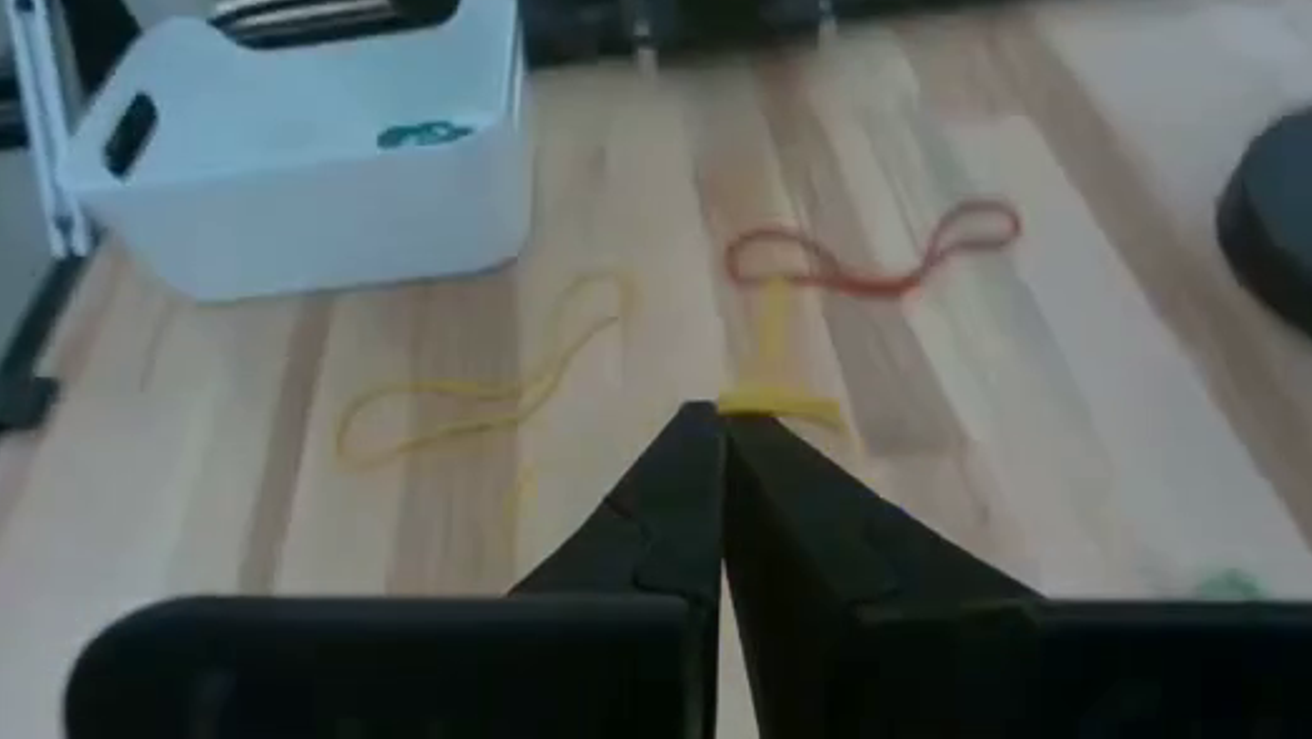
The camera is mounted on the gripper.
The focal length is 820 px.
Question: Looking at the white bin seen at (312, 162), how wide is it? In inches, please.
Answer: 7.8

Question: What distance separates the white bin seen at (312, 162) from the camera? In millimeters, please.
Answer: 325

